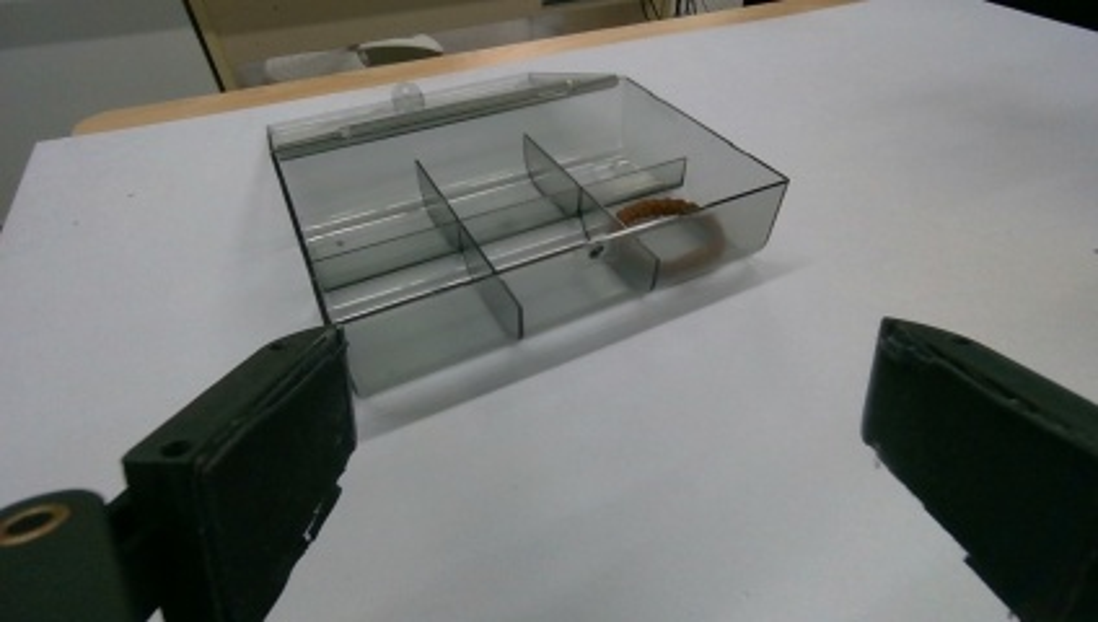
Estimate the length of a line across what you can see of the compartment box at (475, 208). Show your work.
Physical size: about 18.8 cm
Edges: (309, 264), (707, 131)
Size in pixels = sqrt((707 - 309)^2 + (264 - 131)^2) = 420 px
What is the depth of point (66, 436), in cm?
19.0
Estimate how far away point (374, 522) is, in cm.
16.8
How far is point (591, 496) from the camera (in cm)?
17.4
